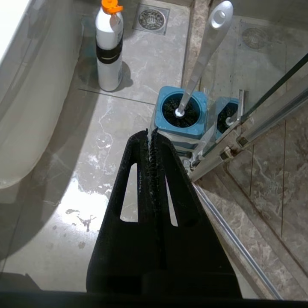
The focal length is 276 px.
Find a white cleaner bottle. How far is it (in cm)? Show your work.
Pixel: (108, 47)
Edge pixels: (96, 46), (123, 45)
Size in pixels = sqrt((123 - 96)^2 + (46 - 45)^2) = 27 px
True size: about 6.0 cm
Depth = focal length * true size / size in pixels = 276 * 6.0 / 27 = 61.3 cm
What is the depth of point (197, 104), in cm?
56.5
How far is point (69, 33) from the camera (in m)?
0.691
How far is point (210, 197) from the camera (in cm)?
64.5
